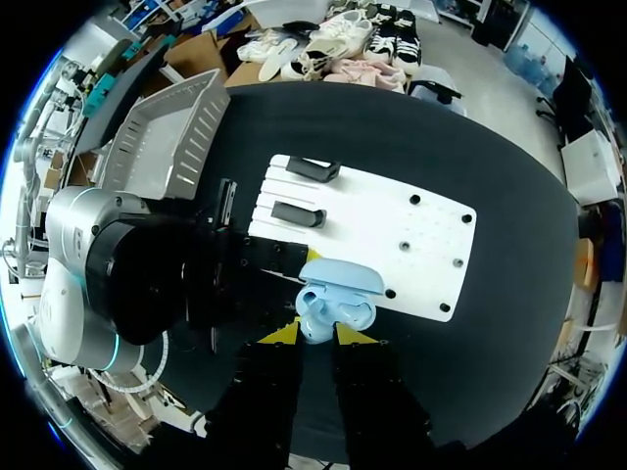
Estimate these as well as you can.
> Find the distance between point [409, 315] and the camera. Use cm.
Around 24.2 cm
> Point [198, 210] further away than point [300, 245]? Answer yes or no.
Yes
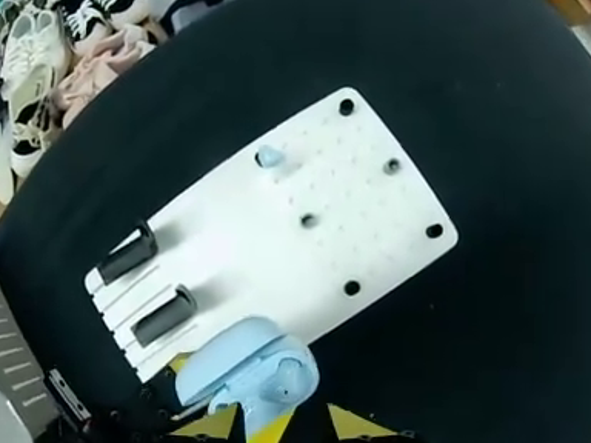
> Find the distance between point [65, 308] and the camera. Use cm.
Around 26.4 cm
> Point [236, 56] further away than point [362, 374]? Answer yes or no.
Yes
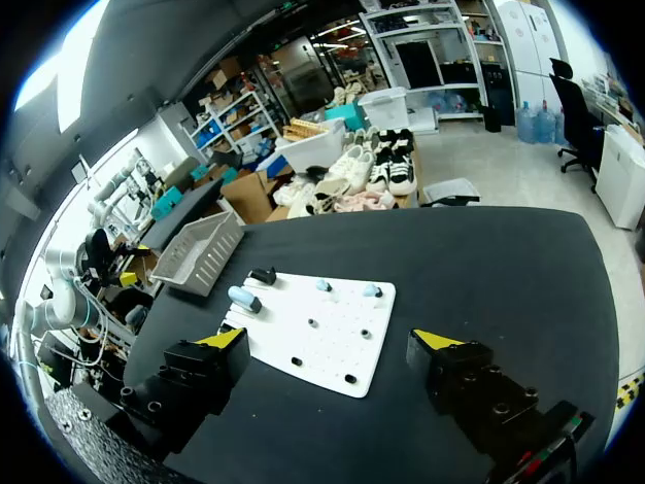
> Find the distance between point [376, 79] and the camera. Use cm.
Around 354.5 cm
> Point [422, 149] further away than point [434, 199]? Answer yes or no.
Yes
